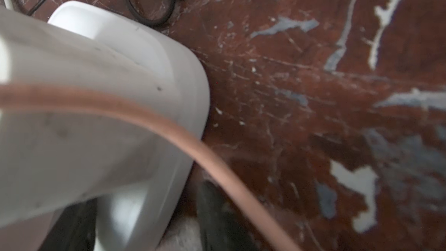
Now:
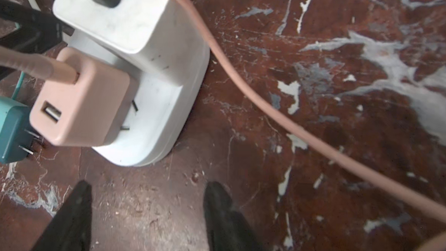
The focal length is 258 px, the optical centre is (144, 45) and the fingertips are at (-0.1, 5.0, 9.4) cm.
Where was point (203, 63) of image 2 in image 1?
[197, 117]
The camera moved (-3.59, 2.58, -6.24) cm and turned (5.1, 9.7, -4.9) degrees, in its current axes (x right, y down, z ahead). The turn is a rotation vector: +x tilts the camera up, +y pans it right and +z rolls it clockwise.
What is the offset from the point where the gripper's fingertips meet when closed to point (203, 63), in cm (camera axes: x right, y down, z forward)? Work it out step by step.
Match in image 1: (197, 117)
Lens distortion: small
Without the rotation = (197, 117) rotated by (-5.1, -9.7, 4.9) degrees = (146, 143)
Disparity in y = 143 - 63 = 80 px
Pixels from centre = 143 - 45 = 98 px
Depth = (focal length * move down - pixels from centre * move ahead) / disparity = (258 * 2.58 - 98 * (-6.24)) / 80 = (665.64 - (-611.52)) / 80 = 1277.16 / 80 = 16.0 cm
Right of the camera = (x - centre x) * depth / focal length = (203 - 144) * 16.0 / 258 = 3.7 cm
Down from the camera = (y - centre y) * depth / focal length = (63 - 45) * 16.0 / 258 = 1.1 cm
From the fingertips = (right, down, depth) - fingertips = (3.7, 1.1, 16.0) - (-0.1, 5.0, 9.4) = (3.8, -3.9, 6.6) cm
Would the fingertips close on that exact spot? no
